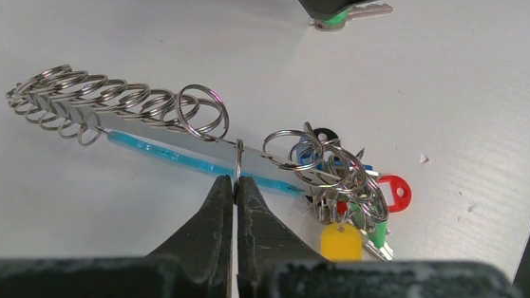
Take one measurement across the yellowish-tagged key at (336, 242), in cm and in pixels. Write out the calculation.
Physical size ~ 2.2 cm
Edge pixels: (321, 242), (361, 242)
Size in the image = 361 - 321 = 40 px
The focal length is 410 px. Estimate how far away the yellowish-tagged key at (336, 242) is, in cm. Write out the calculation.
Distance = focal length * physical size / size in the image = 410 * 2.2 / 40 = 22.6 cm
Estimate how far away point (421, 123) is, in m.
0.257
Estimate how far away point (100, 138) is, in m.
0.273
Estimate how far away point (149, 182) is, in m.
0.262
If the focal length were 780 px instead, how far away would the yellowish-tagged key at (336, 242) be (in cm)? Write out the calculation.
Distance = focal length * physical size / size in the image = 780 * 2.2 / 40 = 42.9 cm
